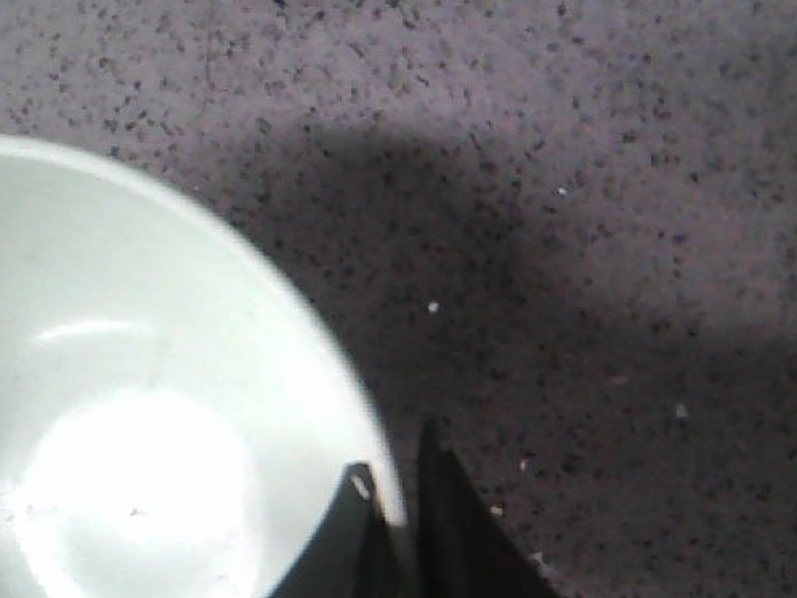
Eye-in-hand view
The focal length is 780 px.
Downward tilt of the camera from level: 72 degrees
